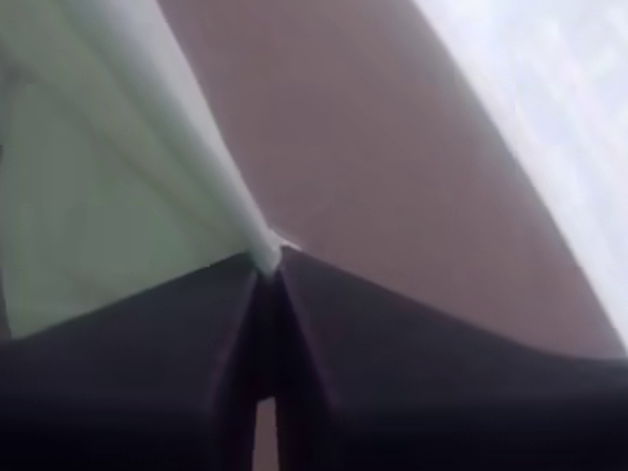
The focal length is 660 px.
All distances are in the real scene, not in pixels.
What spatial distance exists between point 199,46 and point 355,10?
14.1 cm

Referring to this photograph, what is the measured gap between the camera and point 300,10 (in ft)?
1.532

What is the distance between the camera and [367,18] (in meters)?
0.495

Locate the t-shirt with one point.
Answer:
[81, 94]

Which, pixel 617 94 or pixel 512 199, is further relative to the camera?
pixel 617 94

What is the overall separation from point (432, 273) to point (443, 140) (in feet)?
0.355

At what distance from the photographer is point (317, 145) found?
0.442m

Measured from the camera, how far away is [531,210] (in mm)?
515

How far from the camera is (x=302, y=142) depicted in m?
0.436

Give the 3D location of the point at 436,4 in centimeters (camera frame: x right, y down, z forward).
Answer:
(10.8, -19.6, 53.6)

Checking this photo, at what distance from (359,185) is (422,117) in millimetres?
87

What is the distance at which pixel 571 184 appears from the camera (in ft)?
1.796

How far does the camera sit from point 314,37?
465 mm

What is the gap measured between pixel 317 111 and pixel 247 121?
54 millimetres

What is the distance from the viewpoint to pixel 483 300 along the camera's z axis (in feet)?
1.538

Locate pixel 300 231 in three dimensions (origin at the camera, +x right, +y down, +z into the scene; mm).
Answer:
(-8, -2, 419)
